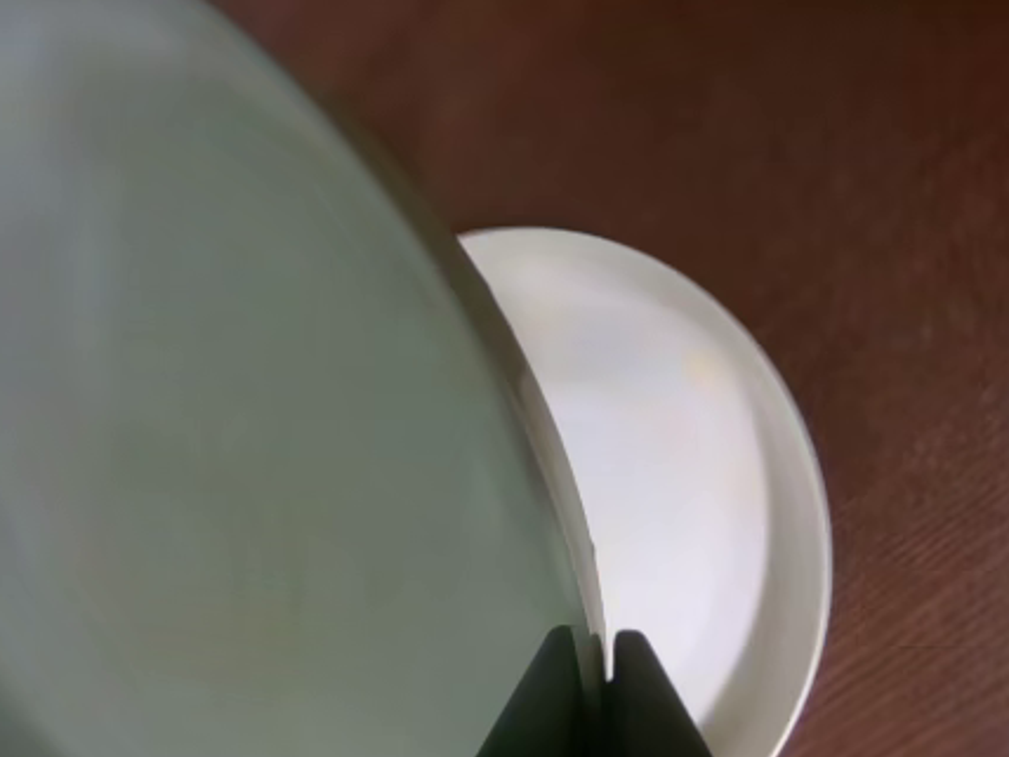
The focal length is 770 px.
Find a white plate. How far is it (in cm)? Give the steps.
Location: (677, 416)
Opposite edges: (597, 238), (786, 739)
Apparent span = √((786 - 597)² + (739 - 238)²) = 535 px
Actual span ≈ 14.3 cm
Distance from the camera = focal length · actual span / apparent span = 770 · 14.3 / 535 = 20.6 cm
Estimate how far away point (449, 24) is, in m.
0.276
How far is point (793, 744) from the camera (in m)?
0.202
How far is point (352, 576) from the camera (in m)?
0.104
